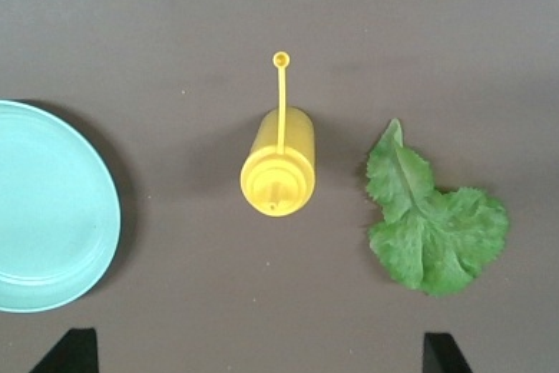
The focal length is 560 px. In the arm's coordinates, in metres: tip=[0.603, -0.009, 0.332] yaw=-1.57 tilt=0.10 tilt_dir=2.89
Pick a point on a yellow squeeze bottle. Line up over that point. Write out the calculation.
Yellow squeeze bottle: pixel (277, 175)
Going straight down, the gripper lands at: (287, 179)
Offset right in the picture ≈ -0.006 m
Offset up in the picture ≈ 0.003 m
Picture right, in the arm's axes = (cos(yaw), sin(yaw)) = (cos(-1.57), sin(-1.57)) = (0.001, -1.000)
Picture up, in the arm's axes = (-sin(yaw), cos(yaw)) = (1.000, 0.001)
Move = offset right × picture right + offset up × picture up = -0.006 × (0.001, -1.000) + 0.003 × (1.000, 0.001) = (0.003, 0.006) m
Goal = tip + move = (0.603, -0.009) + (0.003, 0.006) = (0.606, -0.003) m
Length of the move = √(0.003² + 0.006²) = 0.007 m
Lined up to begin with (within 0.02 m)? 0.007 < 0.02, so yes
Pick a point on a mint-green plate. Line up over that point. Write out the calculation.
Mint-green plate: pixel (9, 204)
Going straight down, the gripper lands at: (287, 179)
Offset right in the picture ≈ -0.261 m
Offset up in the picture ≈ -0.063 m
Picture right, in the arm's axes = (cos(yaw), sin(yaw)) = (cos(-1.57), sin(-1.57)) = (0.001, -1.000)
Picture up, in the arm's axes = (-sin(yaw), cos(yaw)) = (1.000, 0.001)
Move = offset right × picture right + offset up × picture up = -0.261 × (0.001, -1.000) + (-0.063) × (1.000, 0.001) = (-0.063, 0.261) m
Goal = tip + move = (0.603, -0.009) + (-0.063, 0.261) = (0.540, 0.252) m
Length of the move = √((-0.063)² + 0.261²) = 0.268 m
Lined up to begin with (within 0.02 m)? 0.268 ≥ 0.02, so no
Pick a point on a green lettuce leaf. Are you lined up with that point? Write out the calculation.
Green lettuce leaf: pixel (436, 240)
Going straight down, the gripper lands at: (287, 179)
Offset right in the picture ≈ 0.126 m
Offset up in the picture ≈ -0.099 m
Picture right, in the arm's axes = (cos(yaw), sin(yaw)) = (cos(-1.57), sin(-1.57)) = (0.001, -1.000)
Picture up, in the arm's axes = (-sin(yaw), cos(yaw)) = (1.000, 0.001)
Move = offset right × picture right + offset up × picture up = 0.126 × (0.001, -1.000) + (-0.099) × (1.000, 0.001) = (-0.099, -0.126) m
Goal = tip + move = (0.603, -0.009) + (-0.099, -0.126) = (0.504, -0.135) m
Length of the move = √((-0.099)² + (-0.126)²) = 0.160 m
Lined up (within 0.02 m)? 0.160 ≥ 0.02, so no
